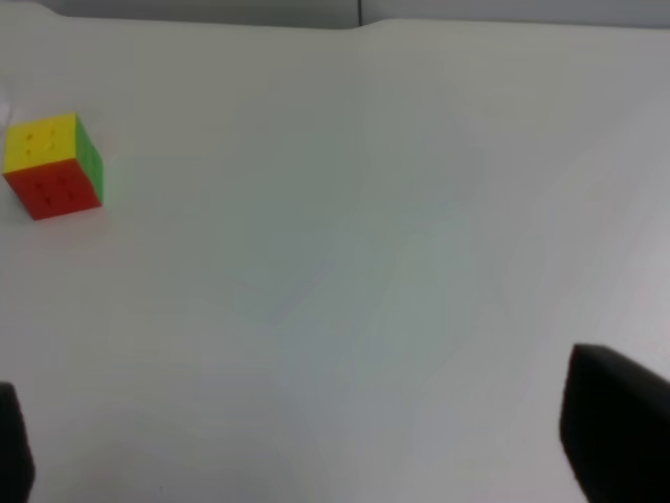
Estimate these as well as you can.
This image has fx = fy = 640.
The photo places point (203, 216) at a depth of 20.1 in.
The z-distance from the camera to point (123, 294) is 18.5 in.
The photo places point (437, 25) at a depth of 25.0 in.
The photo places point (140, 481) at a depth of 15.3 in.
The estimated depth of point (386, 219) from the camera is 19.6 in.
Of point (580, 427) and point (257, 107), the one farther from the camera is point (257, 107).
